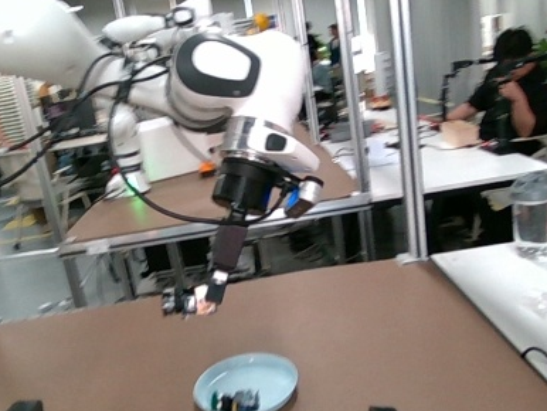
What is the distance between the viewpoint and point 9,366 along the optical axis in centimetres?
116.7

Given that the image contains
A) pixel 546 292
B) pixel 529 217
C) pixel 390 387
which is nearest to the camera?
pixel 390 387

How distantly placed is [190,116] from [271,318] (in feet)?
2.26

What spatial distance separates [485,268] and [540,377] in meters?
0.45

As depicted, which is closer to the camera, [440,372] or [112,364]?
[440,372]

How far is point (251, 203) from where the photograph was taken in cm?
62.9

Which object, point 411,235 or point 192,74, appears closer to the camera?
point 192,74

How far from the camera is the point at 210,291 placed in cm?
69.1

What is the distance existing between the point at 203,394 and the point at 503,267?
0.79m

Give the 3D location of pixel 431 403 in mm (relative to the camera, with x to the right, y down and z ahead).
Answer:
(250, 314, 872)

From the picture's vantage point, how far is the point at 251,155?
60.5 centimetres

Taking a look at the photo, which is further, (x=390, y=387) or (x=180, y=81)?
(x=390, y=387)

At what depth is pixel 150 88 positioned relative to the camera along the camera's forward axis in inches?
27.34

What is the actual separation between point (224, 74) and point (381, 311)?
750 millimetres

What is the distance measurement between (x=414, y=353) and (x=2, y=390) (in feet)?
2.68

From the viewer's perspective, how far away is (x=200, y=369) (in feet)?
3.47

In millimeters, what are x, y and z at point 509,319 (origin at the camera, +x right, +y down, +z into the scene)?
(459, 223, 1084)

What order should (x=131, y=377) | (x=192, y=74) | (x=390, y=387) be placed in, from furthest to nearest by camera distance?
1. (x=131, y=377)
2. (x=390, y=387)
3. (x=192, y=74)

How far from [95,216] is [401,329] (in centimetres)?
167.3

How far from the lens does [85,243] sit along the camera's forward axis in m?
2.04

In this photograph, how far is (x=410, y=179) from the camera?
1375 millimetres

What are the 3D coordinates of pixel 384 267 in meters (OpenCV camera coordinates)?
(0.282, 0.158, 1.414)

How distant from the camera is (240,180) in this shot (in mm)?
621
